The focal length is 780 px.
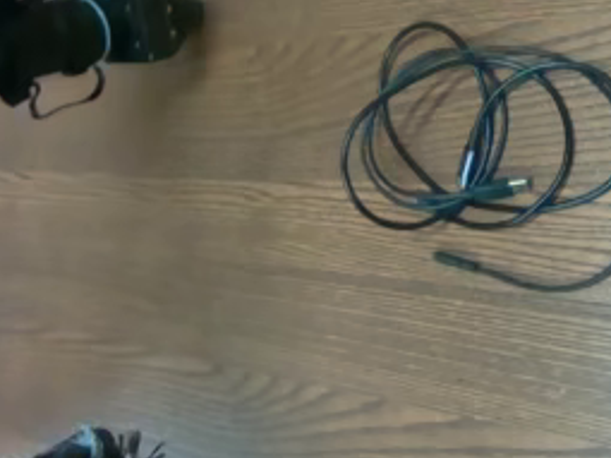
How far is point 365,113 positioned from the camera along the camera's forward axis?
0.624 meters

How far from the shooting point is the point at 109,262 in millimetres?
839

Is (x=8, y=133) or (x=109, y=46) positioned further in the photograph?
(x=8, y=133)

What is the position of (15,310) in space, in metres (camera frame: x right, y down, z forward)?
(-0.311, 0.088, 0.947)

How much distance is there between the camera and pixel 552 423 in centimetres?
49.9

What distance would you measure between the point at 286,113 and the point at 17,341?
44.4cm

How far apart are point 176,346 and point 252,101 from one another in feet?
0.774

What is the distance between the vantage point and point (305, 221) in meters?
0.662

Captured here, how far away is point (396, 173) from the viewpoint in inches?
23.63

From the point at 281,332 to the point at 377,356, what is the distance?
0.331 feet

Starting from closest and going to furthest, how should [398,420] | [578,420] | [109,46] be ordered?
[578,420] < [398,420] < [109,46]

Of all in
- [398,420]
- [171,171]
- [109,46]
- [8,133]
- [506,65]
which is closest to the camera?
[506,65]

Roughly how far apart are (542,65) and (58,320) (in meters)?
0.594

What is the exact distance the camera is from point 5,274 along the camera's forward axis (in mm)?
966

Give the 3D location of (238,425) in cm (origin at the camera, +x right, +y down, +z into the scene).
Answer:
(-5.3, 16.7, 69.7)

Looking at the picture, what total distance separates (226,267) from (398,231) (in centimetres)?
19.0

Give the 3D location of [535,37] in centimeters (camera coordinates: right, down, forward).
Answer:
(16.1, -13.5, 52.5)

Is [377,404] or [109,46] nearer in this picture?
[377,404]

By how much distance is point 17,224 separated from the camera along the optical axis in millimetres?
960

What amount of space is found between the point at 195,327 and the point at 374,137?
25.4 centimetres

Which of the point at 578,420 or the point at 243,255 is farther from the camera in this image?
the point at 243,255

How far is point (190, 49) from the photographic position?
780mm

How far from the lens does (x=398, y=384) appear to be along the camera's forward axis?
58.5cm
